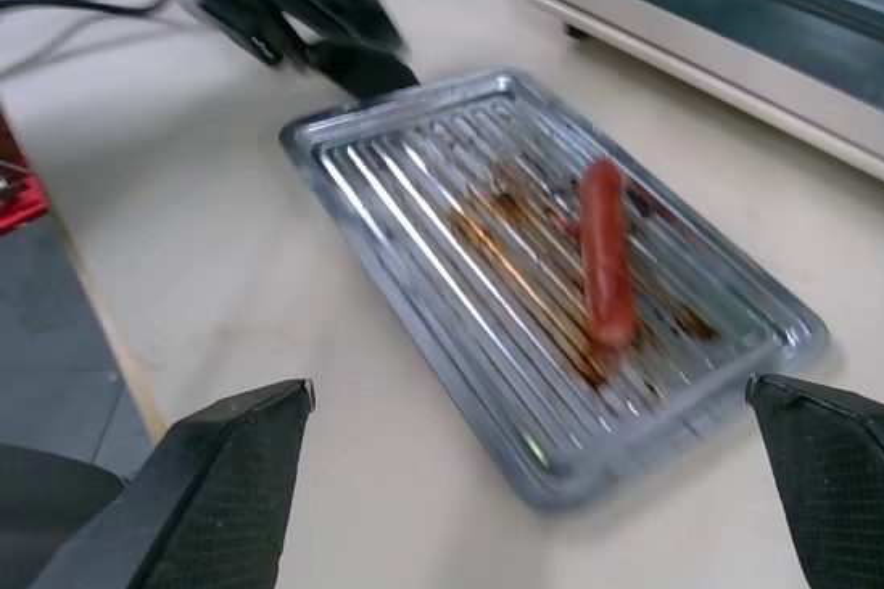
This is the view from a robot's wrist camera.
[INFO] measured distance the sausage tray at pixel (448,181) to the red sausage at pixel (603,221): 82 millimeters
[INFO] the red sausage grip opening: 19 millimeters
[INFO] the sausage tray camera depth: 303 millimeters
